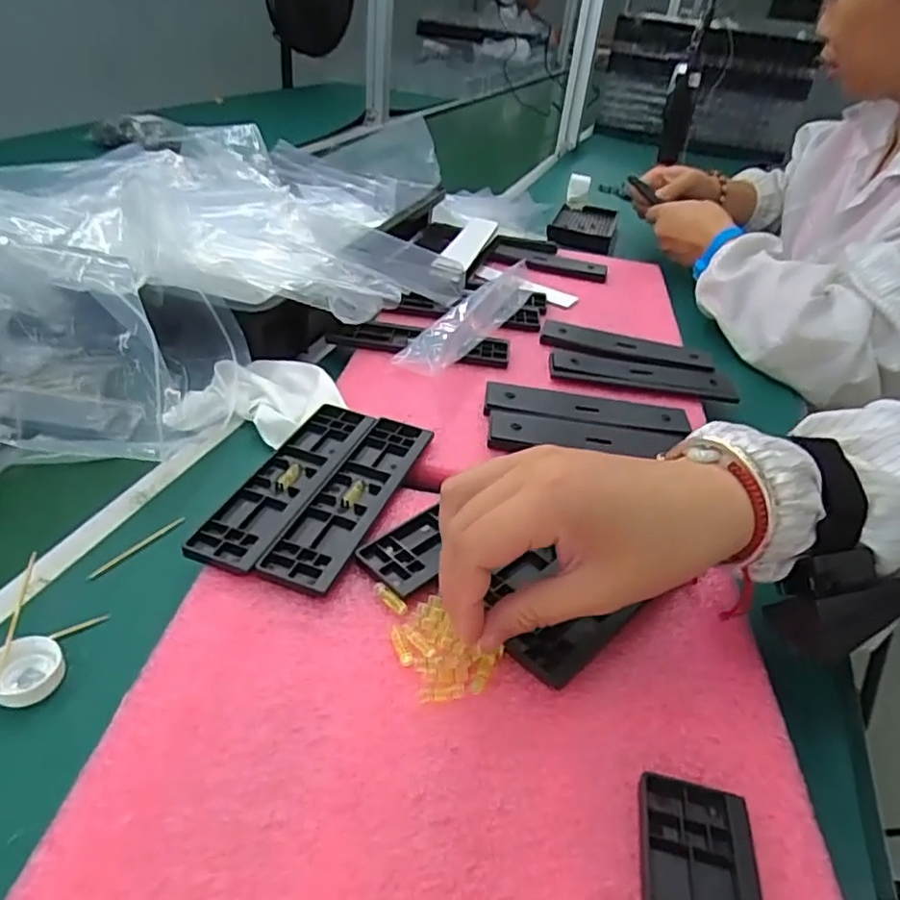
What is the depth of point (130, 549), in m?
0.370
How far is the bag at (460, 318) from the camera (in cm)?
60.5
